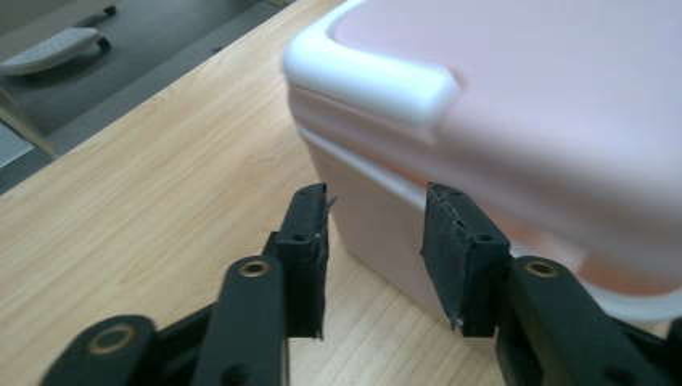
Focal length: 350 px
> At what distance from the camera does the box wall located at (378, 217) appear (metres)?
Roughly 0.181 metres from the viewpoint.
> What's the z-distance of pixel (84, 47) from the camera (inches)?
Looks like 60.0 inches.
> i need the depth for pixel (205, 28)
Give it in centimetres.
That's 160.3 centimetres.
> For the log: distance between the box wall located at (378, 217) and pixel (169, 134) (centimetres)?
Somewhere around 26.8 centimetres.
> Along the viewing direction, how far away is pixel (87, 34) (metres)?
Estimated at 1.514 metres.
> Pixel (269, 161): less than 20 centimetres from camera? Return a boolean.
false
